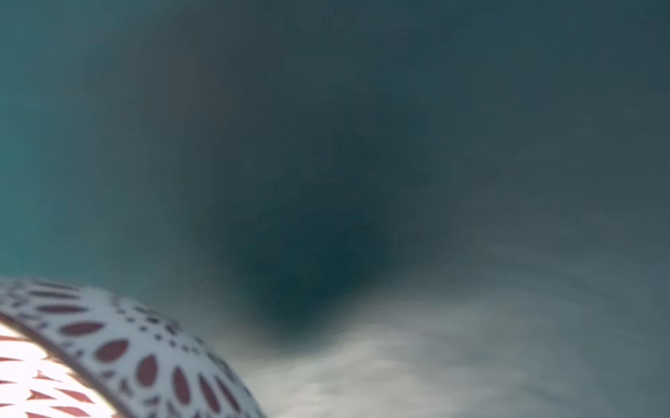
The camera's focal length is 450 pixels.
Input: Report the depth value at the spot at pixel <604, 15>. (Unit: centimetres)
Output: ~16 cm
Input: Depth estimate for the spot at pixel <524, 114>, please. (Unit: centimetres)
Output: ~16 cm
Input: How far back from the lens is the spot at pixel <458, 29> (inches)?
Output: ~6 in
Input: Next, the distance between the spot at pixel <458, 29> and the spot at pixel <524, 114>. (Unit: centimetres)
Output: ~3 cm
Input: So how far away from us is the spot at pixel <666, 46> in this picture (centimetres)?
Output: ~15 cm
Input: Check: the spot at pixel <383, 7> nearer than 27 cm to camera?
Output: yes
